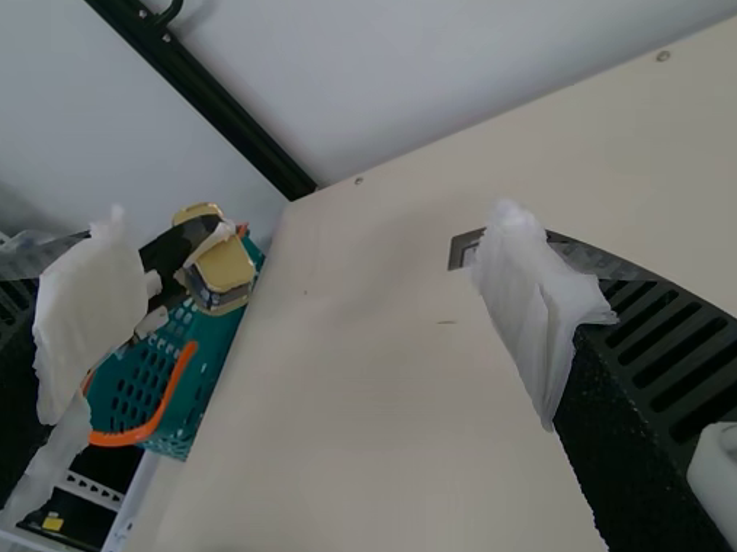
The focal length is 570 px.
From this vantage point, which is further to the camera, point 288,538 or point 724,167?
point 288,538

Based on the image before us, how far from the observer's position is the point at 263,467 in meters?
0.652

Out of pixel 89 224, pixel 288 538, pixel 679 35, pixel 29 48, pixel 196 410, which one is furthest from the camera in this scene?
pixel 89 224

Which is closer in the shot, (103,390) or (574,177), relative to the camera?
(574,177)

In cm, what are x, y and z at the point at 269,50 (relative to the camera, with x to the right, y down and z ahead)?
(-14.4, -33.0, 81.1)

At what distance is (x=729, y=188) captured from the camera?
0.497m

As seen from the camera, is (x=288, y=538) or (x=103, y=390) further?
(x=103, y=390)

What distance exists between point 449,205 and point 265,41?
36.3 cm

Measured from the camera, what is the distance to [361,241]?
78.9cm

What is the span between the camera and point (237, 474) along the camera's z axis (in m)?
0.670

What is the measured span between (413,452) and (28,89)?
0.921m

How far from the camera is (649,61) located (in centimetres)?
64.6

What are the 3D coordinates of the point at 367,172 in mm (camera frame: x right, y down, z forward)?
(-3, -162, 886)

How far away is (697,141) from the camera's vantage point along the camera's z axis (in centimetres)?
54.3

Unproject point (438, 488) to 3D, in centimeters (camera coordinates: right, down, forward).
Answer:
(6.0, 18.3, 50.3)

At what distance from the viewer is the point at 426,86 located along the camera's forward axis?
803 millimetres

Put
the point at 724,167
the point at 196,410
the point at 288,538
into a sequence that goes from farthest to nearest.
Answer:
the point at 196,410
the point at 288,538
the point at 724,167

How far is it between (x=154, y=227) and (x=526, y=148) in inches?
33.48

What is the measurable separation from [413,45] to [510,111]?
15.8cm

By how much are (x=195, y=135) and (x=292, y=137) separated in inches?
7.19

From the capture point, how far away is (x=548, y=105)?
0.711 metres

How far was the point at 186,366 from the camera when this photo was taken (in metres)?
0.781

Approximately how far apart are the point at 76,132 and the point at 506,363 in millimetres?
913
